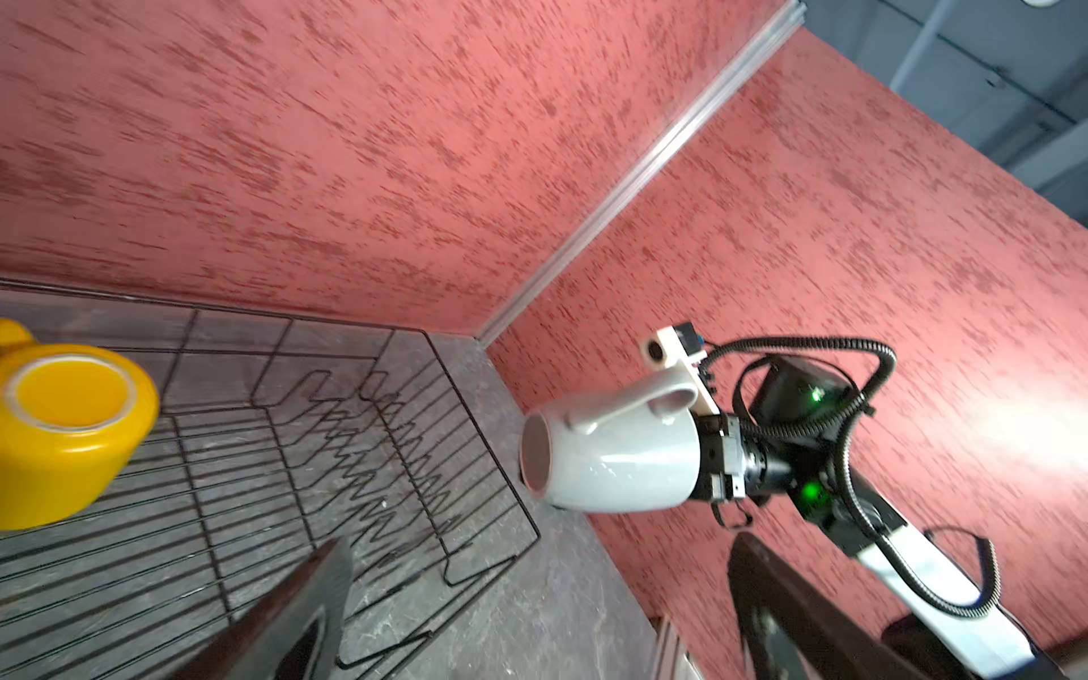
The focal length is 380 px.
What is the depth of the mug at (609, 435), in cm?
22.8
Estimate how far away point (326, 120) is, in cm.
40.1
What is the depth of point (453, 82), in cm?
45.0
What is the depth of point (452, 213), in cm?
61.7
